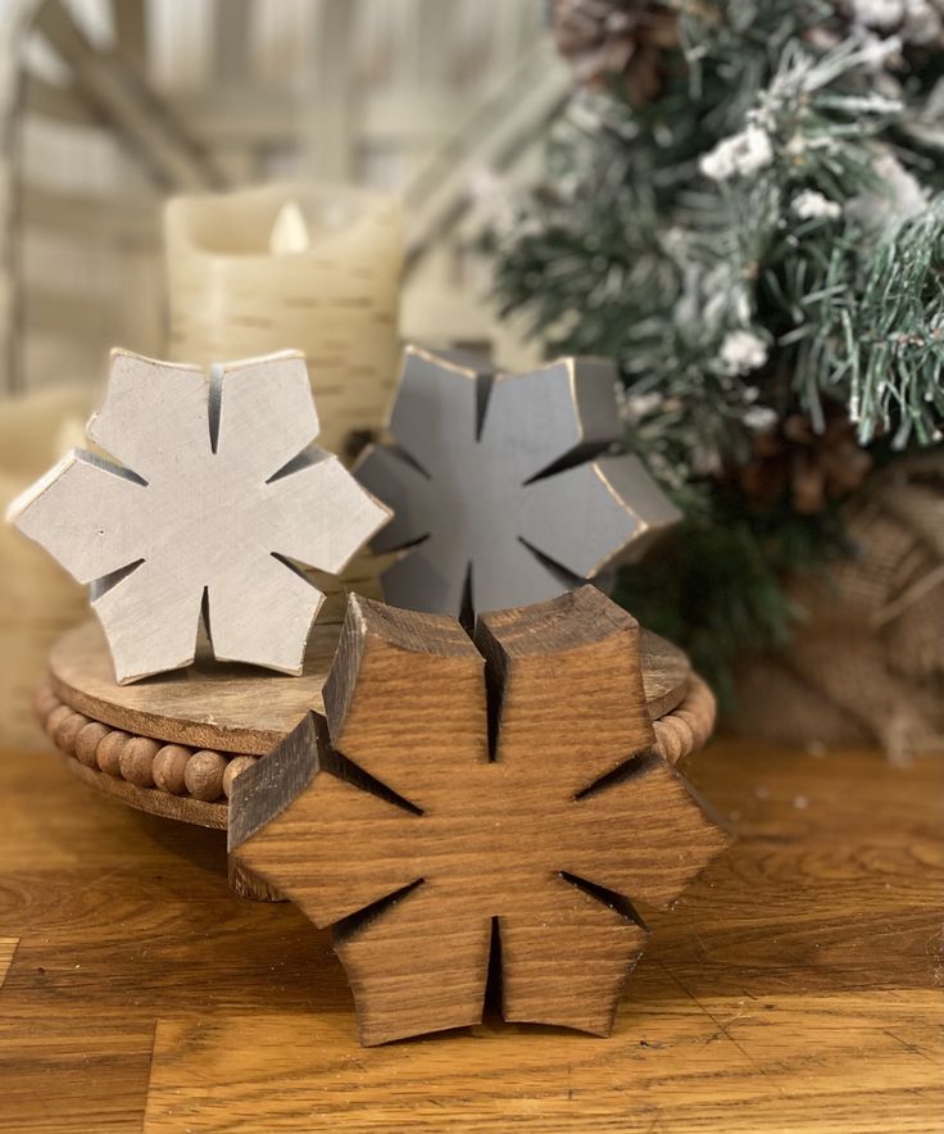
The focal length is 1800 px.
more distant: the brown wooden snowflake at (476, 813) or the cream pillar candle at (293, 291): the cream pillar candle
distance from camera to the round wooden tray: 47.7 cm
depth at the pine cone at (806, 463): 61.2 cm
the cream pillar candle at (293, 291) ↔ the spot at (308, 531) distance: 9.6 cm
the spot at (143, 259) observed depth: 79.2 cm
